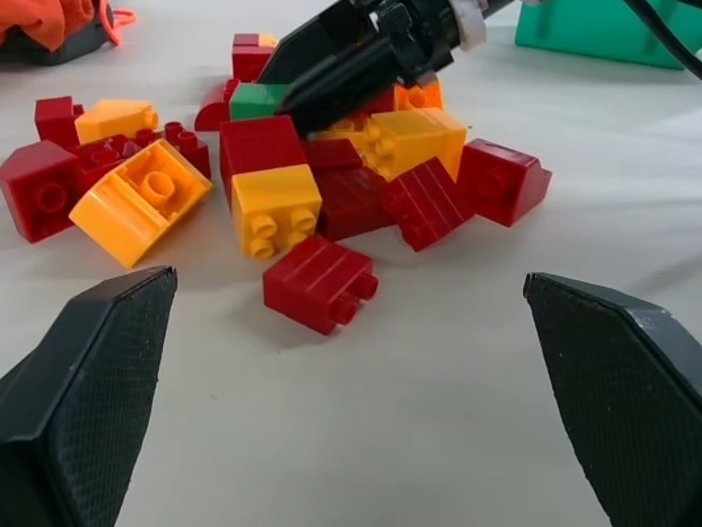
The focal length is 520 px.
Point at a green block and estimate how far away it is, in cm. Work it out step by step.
Pixel: (253, 101)
Endpoints: (230, 101), (279, 101)
Size in the image = 279 - 230 = 49 px
Physical size ≈ 2.6 cm
Depth = focal length * physical size / size in the image = 520 * 2.6 / 49 = 27.6 cm
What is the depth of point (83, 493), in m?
0.063
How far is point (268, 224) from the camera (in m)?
0.207
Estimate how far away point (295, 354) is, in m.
0.185
